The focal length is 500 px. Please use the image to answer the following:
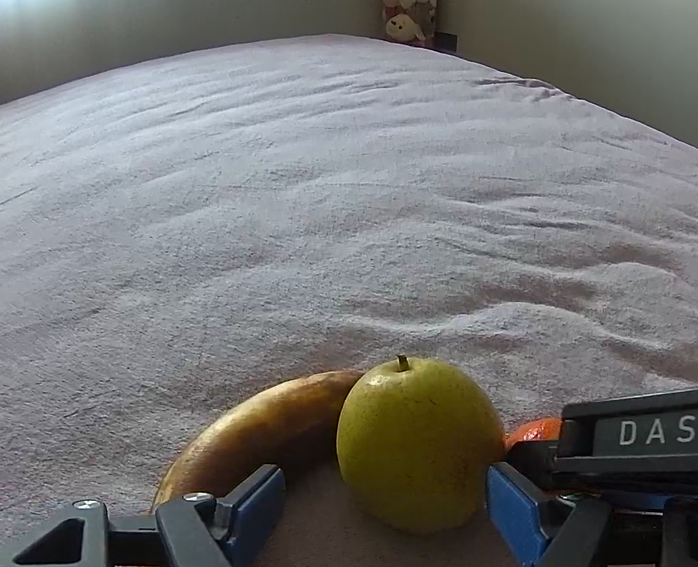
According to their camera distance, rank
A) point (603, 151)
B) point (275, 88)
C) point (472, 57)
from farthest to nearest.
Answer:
point (472, 57) → point (275, 88) → point (603, 151)

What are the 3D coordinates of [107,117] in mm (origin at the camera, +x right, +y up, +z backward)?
(-399, 286, -743)

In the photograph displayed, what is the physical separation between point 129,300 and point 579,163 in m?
0.469

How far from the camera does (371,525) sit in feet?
0.599

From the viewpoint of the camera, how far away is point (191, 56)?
3.939 feet

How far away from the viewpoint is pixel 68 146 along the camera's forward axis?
0.640m

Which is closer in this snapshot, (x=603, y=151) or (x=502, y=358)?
(x=502, y=358)

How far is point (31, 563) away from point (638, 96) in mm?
1859

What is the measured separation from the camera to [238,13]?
6.352 feet

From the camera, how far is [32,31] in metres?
1.557

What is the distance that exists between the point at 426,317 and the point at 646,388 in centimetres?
13.3

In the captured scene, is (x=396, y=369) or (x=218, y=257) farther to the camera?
(x=218, y=257)

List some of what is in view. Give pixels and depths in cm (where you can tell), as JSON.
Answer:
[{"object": "browned banana", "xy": [247, 437], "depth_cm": 18.4}, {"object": "tangerine", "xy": [534, 428]}, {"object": "yellow-green pear", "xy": [419, 444], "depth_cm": 15.4}]

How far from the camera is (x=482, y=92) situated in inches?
31.90

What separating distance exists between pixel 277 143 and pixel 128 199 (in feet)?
0.584

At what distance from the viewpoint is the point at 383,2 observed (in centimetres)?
219.6

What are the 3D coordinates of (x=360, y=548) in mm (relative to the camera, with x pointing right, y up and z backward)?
(3, -101, -174)

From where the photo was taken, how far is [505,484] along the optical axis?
117 millimetres
